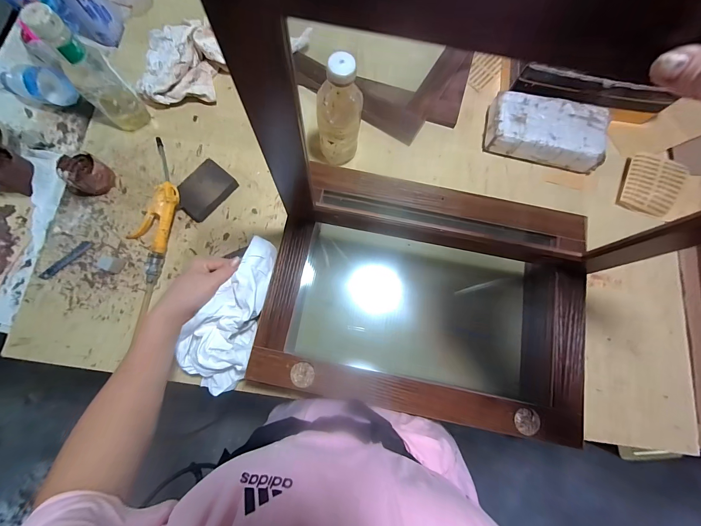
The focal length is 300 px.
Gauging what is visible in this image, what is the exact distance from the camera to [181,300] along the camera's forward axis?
1.334ft

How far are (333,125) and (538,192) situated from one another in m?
0.435

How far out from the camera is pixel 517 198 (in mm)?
593

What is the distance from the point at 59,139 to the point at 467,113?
0.835m

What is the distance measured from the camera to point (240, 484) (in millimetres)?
235

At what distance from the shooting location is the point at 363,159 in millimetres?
592

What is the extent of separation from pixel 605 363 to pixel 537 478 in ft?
4.119

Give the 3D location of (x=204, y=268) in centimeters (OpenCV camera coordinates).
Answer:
(-21.4, 0.7, 43.4)

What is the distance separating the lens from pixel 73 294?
520mm

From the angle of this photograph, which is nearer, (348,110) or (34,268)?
(348,110)

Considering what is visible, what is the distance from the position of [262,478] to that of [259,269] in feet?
0.948

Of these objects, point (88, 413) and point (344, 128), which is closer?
point (88, 413)

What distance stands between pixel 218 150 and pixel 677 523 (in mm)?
2301

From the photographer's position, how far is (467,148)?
603 millimetres

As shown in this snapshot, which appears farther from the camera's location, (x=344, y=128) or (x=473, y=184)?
(x=473, y=184)

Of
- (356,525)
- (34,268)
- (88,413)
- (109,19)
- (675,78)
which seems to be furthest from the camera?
(109,19)

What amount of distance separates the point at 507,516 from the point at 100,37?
2.180 meters

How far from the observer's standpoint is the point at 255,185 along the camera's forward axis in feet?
1.896

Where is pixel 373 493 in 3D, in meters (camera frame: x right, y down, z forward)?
(0.019, 0.187, 0.240)

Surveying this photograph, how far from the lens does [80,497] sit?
10.79 inches

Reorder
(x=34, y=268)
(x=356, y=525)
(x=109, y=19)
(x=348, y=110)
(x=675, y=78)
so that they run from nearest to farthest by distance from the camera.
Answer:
1. (x=675, y=78)
2. (x=356, y=525)
3. (x=348, y=110)
4. (x=34, y=268)
5. (x=109, y=19)

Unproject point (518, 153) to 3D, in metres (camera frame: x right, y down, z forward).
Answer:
(0.332, -0.216, 0.584)

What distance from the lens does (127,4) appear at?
67.1 cm
